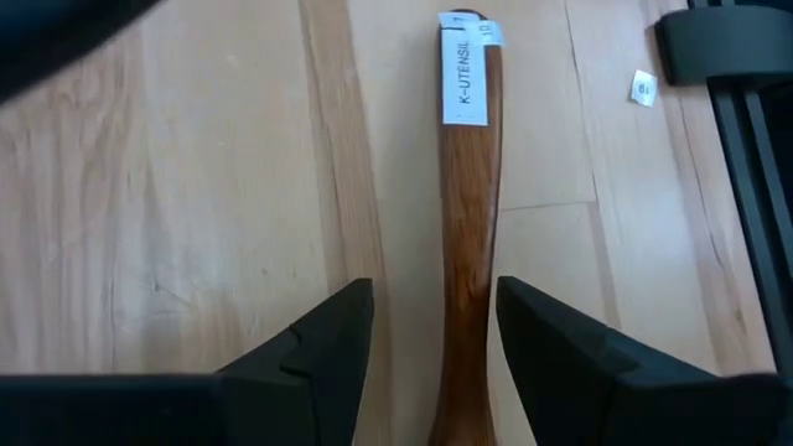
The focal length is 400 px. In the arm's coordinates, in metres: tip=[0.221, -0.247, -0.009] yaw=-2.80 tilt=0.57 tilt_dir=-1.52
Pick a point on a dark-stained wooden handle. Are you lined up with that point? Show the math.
Dark-stained wooden handle: pixel (467, 223)
Going straight down, the gripper lands at: (436, 296)
Error right in the picture ≈ 0.007 m
Error up in the picture ≈ 0.019 m
Picture right, in the arm's axes = (cos(yaw), sin(yaw)) = (cos(-2.80), sin(-2.80)) = (-0.942, -0.335)
Picture up, in the arm's axes = (-sin(yaw), cos(yaw)) = (0.335, -0.942)
Move = error right × picture right + error up × picture up = 0.007 × (-0.942, -0.335) + 0.019 × (0.335, -0.942) = (0.000, -0.020) m
New position = tip + move = (0.221, -0.247) + (0.000, -0.020) = (0.221, -0.267) m
Distance to move = √(0.000² + (-0.020)²) = 0.02000 m
Lined up (within 0.02 m)? 0.02000 ≥ 0.02, so no
